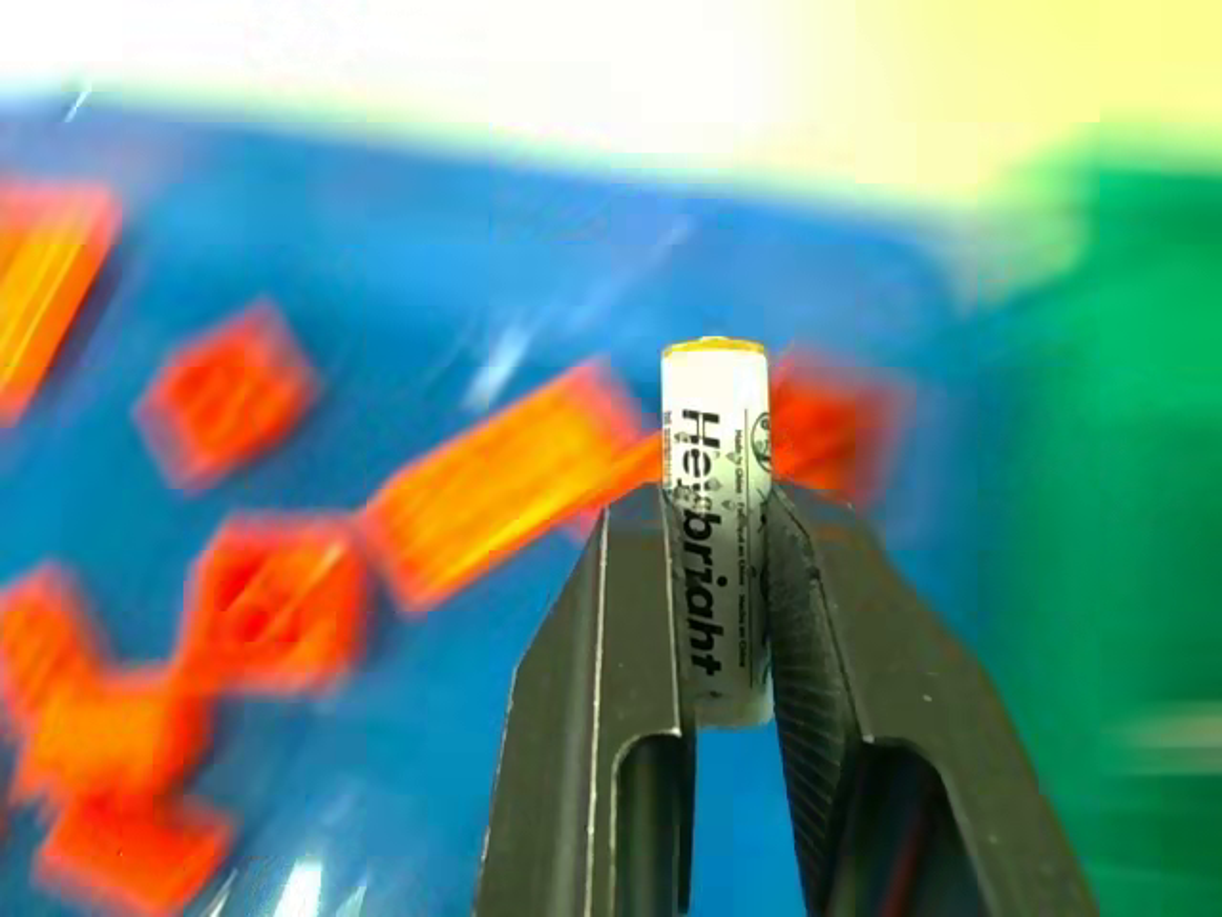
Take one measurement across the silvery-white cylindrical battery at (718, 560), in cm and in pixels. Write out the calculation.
Actual size ≈ 4.8 cm
Edge pixels: (714, 338), (722, 726)
Size in pixels = sqrt((722 - 714)^2 + (726 - 338)^2) = 388 px
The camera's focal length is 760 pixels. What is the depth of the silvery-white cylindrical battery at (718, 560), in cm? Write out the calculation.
Distance from the camera = focal length * actual size / size in pixels = 760 * 4.8 / 388 = 9.4 cm
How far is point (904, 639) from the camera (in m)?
0.065
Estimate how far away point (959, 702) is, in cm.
6.1
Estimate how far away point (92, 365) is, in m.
0.198
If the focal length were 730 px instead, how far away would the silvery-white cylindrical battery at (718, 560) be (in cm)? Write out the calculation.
Distance from the camera = focal length * actual size / size in pixels = 730 * 4.8 / 388 = 9.0 cm
